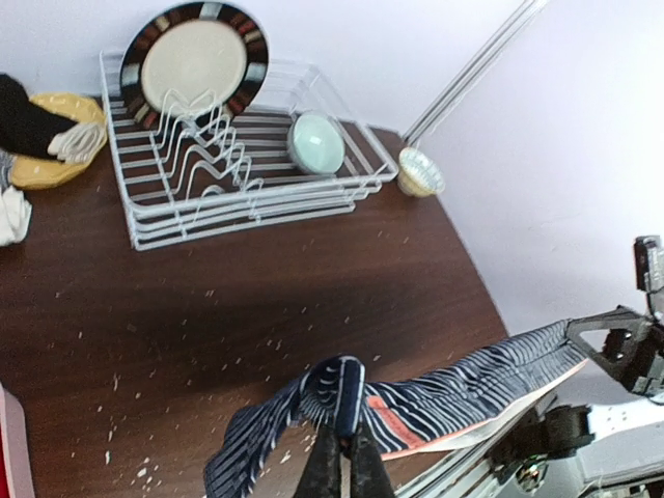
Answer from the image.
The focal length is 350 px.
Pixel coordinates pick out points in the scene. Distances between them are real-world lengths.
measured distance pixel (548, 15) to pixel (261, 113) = 27.0 inches
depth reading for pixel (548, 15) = 22.3 inches
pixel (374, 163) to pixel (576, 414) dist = 24.8 inches
